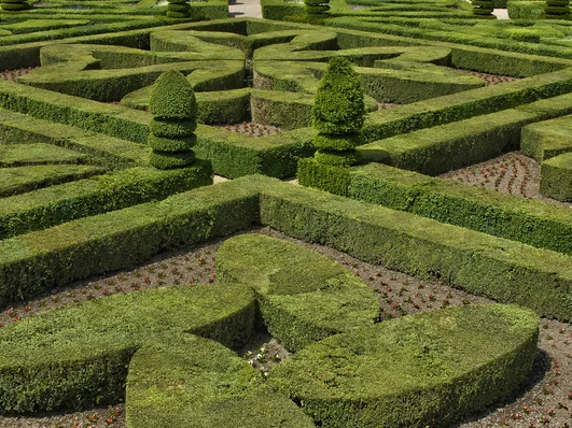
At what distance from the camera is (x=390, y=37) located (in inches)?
1278

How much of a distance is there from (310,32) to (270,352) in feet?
76.7

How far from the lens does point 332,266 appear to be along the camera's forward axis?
13299 mm

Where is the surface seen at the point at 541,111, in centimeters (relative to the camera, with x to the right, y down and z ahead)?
(705, -284, 2238)

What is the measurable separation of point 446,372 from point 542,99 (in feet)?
54.7

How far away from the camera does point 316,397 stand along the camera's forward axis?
31.5 ft

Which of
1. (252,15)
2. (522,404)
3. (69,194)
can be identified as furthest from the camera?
(252,15)

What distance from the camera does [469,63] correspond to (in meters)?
30.1

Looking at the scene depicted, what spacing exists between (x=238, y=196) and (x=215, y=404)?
6979 mm

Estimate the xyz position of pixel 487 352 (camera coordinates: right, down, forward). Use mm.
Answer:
(2600, 1787, 10470)

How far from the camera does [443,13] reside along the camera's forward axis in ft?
129

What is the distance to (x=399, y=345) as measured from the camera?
1068cm

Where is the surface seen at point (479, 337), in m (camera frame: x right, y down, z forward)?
(2.59, 1.65, 10.84)

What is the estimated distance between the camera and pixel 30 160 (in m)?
17.8

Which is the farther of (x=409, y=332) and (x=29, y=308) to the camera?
(x=29, y=308)

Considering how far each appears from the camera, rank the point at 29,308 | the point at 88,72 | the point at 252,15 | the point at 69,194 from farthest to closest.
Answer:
the point at 252,15
the point at 88,72
the point at 69,194
the point at 29,308

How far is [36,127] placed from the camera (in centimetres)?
2034

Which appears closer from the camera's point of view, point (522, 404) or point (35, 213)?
point (522, 404)

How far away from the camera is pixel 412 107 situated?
73.2ft

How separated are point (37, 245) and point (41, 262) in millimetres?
451

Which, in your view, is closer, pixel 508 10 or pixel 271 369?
pixel 271 369

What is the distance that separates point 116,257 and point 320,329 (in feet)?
15.0

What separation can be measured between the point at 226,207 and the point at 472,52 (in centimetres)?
1722
